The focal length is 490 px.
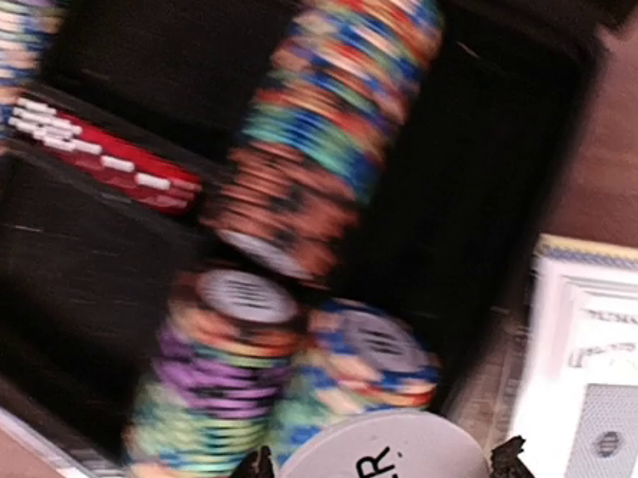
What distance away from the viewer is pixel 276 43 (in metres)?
0.17

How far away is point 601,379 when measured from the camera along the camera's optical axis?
0.12 metres

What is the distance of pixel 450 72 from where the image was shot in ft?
0.52

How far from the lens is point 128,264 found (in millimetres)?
179

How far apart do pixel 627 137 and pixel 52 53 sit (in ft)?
0.76

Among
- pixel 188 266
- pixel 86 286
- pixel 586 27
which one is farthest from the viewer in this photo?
pixel 86 286

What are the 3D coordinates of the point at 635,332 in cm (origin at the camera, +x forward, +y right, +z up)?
(12.3, 9.4, -2.9)

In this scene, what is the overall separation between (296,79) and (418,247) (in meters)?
0.07

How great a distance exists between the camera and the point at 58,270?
185mm

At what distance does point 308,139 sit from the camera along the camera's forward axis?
0.13m

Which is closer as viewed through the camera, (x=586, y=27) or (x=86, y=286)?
(x=586, y=27)

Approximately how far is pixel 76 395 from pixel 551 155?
0.19m

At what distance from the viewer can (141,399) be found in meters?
0.15

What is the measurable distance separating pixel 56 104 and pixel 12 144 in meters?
0.03

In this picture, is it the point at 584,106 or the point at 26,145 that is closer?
the point at 584,106

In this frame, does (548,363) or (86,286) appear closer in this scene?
(548,363)

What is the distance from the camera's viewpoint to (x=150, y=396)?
14.7 cm

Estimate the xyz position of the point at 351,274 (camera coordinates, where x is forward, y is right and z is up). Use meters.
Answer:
(0.165, 0.011, -0.012)

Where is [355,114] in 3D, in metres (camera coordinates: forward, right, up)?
(0.132, 0.010, 0.035)

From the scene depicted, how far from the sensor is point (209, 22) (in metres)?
0.17

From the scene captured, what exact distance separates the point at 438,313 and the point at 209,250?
79mm

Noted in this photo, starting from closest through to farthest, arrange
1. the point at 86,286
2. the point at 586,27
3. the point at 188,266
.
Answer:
the point at 586,27 < the point at 188,266 < the point at 86,286

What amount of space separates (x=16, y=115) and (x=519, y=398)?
0.21 metres
